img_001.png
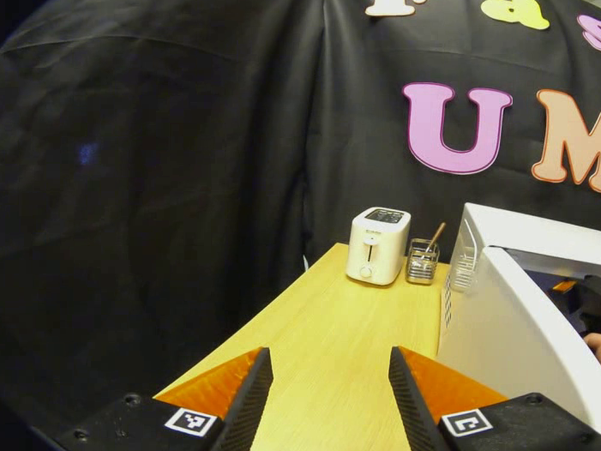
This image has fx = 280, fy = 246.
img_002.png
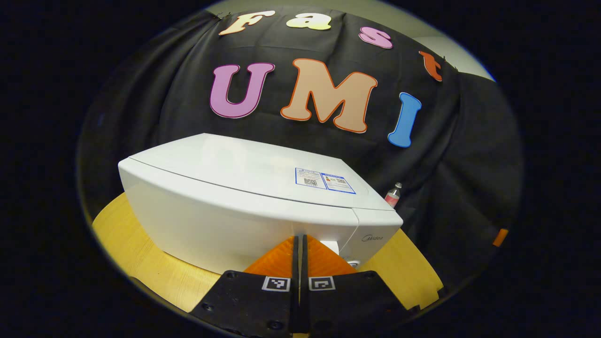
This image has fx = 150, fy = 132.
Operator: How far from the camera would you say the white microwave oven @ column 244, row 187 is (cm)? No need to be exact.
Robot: It's roughly 14 centimeters from the lens.
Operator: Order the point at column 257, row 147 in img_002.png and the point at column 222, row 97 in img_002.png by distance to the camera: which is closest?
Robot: It looks like the point at column 257, row 147 in img_002.png is nearer.
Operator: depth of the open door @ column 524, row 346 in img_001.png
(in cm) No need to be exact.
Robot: 14 centimeters, roughly.
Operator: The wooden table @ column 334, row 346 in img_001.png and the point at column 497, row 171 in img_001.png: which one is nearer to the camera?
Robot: The wooden table @ column 334, row 346 in img_001.png, it seems.
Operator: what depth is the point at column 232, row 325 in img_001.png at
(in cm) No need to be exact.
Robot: Roughly 71 centimeters.
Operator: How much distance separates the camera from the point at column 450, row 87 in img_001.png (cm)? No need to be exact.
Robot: It's roughly 59 centimeters from the lens.
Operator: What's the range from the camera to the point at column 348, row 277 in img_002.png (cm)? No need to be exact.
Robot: It's about 6 centimeters away.
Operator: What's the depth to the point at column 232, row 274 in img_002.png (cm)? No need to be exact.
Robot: About 6 centimeters from the camera.
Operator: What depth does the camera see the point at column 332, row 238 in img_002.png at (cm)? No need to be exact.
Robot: I'd say 14 centimeters.
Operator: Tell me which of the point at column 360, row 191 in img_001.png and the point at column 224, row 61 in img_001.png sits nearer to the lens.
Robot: The point at column 224, row 61 in img_001.png is in front.
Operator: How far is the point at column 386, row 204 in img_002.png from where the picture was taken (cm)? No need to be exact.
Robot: Approximately 17 centimeters.
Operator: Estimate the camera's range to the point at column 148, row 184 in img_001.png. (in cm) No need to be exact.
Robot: 45 centimeters, roughly.
